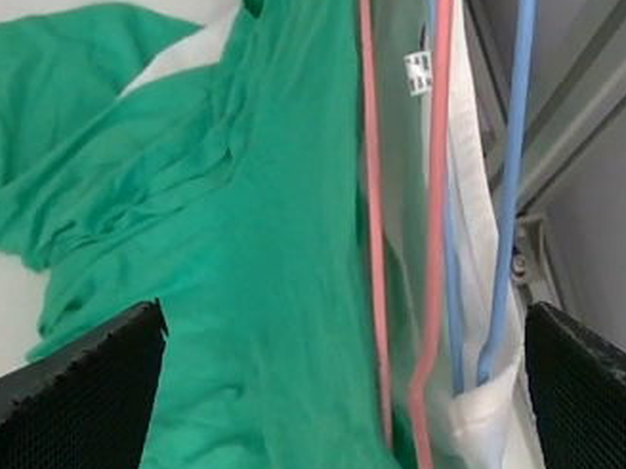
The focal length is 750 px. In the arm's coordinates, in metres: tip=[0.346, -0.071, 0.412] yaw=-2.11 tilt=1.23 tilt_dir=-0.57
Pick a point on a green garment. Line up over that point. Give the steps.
Green garment: pixel (197, 193)
Going straight down, the gripper lands at: (304, 413)
Offset right in the picture ≈ -0.072 m
Offset up in the picture ≈ 0.154 m
Picture right, in the arm's axes = (cos(yaw), sin(yaw)) = (cos(-2.11), sin(-2.11)) = (-0.513, -0.858)
Picture up, in the arm's axes = (-sin(yaw), cos(yaw)) = (0.858, -0.513)
Move = offset right · picture right + offset up · picture up = -0.072 · (-0.513, -0.858) + 0.154 · (0.858, -0.513) = (0.169, -0.017) m
New position = tip + move = (0.346, -0.071) + (0.169, -0.017) = (0.515, -0.088) m
Length of the move = √(0.169² + (-0.017)²) = 0.170 m
Lined up before the move (within 0.02 m)? 0.170 ≥ 0.02, so no
